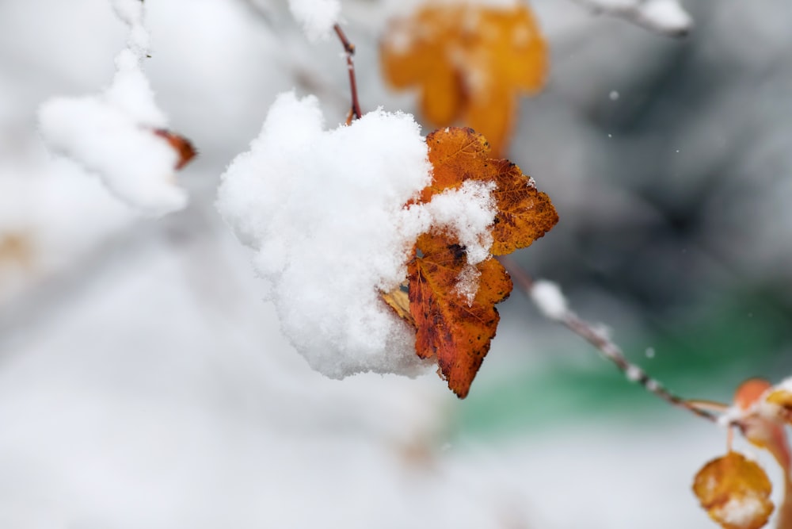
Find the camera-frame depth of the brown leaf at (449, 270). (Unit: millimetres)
About 120mm.
